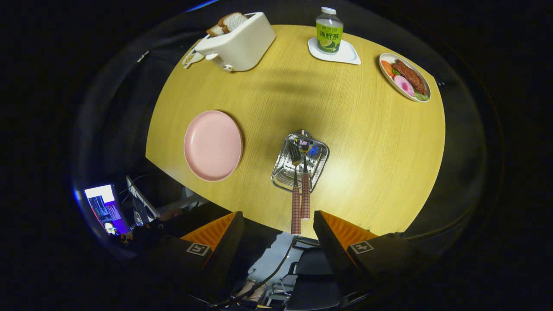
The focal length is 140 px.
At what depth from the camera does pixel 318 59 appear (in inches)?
10.67

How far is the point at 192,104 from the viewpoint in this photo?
1.223 feet

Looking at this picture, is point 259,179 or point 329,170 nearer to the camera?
point 329,170

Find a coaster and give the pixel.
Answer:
(350,55)

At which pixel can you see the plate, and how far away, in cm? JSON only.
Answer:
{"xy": [213, 145], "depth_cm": 35.8}

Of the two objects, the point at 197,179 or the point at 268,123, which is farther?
the point at 197,179

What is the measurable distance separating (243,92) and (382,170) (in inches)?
16.71

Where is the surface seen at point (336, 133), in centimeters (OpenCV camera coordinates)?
(12.6, -7.2, 29.2)

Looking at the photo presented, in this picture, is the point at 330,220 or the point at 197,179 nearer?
the point at 330,220

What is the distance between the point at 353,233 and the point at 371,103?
12.73 inches

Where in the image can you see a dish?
(425,84)

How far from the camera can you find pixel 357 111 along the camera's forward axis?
0.272 metres

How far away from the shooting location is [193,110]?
37.3cm

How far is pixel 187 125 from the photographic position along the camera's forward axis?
384 mm

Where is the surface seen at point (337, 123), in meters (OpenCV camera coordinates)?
(0.128, -0.097, 0.289)

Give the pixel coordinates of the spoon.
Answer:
[305, 196]

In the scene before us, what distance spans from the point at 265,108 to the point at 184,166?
0.343 m

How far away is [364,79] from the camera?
0.251 metres

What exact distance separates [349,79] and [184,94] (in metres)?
0.543

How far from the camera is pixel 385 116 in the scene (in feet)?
0.837

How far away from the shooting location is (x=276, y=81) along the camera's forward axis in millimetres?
306

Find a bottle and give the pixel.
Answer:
(329, 30)

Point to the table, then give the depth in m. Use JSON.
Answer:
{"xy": [367, 142], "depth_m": 0.278}
